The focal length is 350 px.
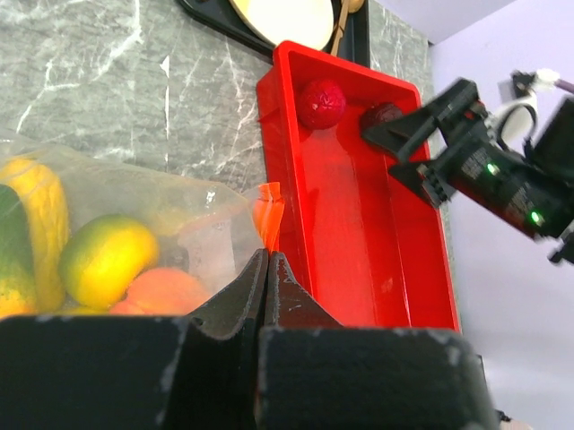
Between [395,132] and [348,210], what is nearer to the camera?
[395,132]

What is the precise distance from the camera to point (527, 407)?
65.6cm

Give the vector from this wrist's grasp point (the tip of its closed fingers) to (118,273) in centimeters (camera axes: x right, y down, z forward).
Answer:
(-11.8, 2.4, 10.9)

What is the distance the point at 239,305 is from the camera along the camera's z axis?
8.7 cm

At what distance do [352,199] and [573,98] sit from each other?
0.301 metres

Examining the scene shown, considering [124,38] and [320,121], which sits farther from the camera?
[320,121]

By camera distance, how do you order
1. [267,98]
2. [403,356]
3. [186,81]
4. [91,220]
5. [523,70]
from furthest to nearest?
[523,70], [267,98], [186,81], [91,220], [403,356]

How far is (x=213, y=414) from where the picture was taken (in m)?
0.053

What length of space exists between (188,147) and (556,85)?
38.0 cm

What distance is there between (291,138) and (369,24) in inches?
16.33

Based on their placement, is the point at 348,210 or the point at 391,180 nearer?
the point at 348,210

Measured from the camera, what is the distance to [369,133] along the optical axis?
0.402m

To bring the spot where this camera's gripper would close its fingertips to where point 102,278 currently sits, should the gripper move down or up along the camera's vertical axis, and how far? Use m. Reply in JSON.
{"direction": "down", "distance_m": 0.026}

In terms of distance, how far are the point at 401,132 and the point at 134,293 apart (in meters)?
0.301

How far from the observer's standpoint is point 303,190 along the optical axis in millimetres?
384

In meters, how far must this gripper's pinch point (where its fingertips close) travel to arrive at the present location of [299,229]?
0.234

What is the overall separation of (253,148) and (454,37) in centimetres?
63.2

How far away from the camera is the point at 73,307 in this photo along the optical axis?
0.254 meters

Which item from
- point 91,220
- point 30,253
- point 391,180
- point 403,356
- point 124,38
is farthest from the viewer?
point 391,180

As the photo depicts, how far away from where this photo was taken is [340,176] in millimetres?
530

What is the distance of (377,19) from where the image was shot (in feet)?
2.202

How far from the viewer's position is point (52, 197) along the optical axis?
0.275m

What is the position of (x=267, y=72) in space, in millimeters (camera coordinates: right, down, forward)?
(-24, -197, 475)

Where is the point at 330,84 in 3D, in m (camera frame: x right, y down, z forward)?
(0.059, -0.174, 0.458)

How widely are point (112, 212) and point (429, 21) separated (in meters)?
0.763

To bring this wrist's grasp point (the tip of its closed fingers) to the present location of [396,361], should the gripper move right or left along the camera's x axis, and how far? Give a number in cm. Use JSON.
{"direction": "right", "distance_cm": 1.6}

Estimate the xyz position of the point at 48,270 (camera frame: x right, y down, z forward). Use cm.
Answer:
(-17.2, 3.8, 25.2)
